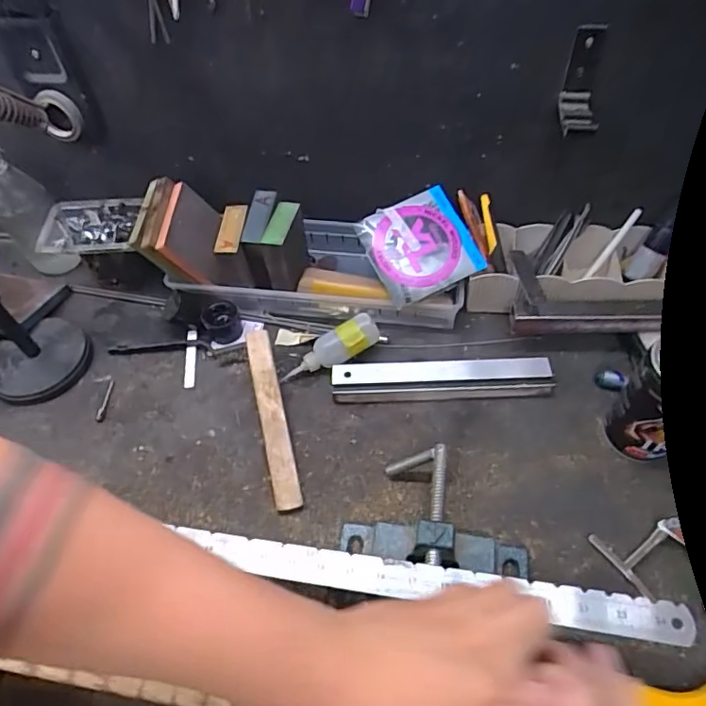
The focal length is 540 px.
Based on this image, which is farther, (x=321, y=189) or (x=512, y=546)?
(x=321, y=189)

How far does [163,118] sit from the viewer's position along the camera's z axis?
59.2 cm

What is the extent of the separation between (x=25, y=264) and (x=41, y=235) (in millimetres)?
119

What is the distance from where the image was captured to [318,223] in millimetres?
672

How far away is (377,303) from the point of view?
59.7 cm

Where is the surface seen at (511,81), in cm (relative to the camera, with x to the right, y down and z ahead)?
(14.9, -25.5, 50.4)

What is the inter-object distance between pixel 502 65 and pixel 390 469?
392 mm

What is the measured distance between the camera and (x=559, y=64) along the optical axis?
485 millimetres

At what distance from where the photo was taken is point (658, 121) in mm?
522

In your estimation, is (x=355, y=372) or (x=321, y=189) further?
(x=321, y=189)

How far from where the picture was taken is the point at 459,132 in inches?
21.88

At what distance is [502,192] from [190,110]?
35.4cm

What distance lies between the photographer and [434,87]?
519 mm

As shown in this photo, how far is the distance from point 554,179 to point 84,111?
1.683 ft

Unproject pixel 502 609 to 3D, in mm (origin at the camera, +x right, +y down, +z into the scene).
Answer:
(94, 161, 337)

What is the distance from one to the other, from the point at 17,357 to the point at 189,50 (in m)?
0.38

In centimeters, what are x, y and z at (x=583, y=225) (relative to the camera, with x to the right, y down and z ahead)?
(25.9, -14.4, 60.3)

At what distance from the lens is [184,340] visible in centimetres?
63.0

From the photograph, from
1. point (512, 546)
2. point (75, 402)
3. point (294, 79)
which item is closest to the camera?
point (512, 546)

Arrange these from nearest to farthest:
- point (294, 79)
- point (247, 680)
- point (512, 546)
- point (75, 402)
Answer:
point (247, 680) → point (512, 546) → point (294, 79) → point (75, 402)

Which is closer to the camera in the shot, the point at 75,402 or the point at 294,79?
the point at 294,79

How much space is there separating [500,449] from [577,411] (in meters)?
0.09

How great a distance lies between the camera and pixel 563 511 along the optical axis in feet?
1.61
